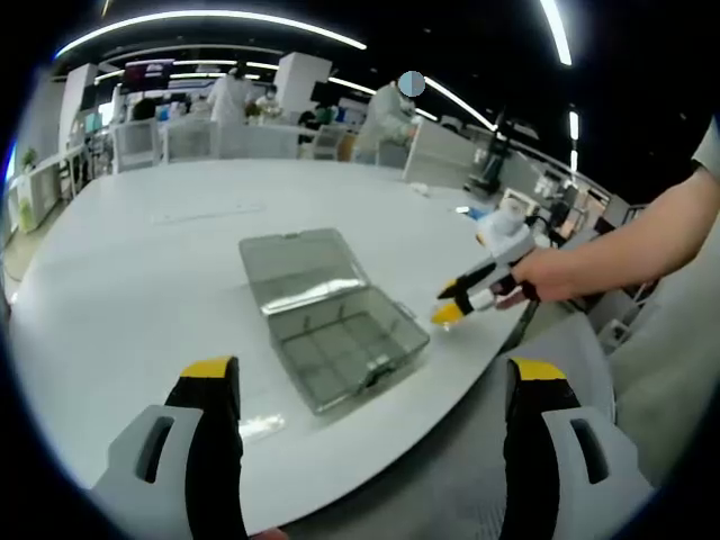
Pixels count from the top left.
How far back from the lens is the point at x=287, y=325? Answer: Estimated at 26.5 centimeters.
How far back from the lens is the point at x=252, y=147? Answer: Estimated at 99.6 centimeters.
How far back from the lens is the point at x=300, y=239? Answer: Estimated at 35.0 centimeters.
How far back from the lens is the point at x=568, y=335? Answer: Estimated at 22.1 centimeters.
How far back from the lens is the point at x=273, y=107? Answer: Estimated at 297.2 centimeters.
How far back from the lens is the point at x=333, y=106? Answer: Estimated at 330.9 centimeters.
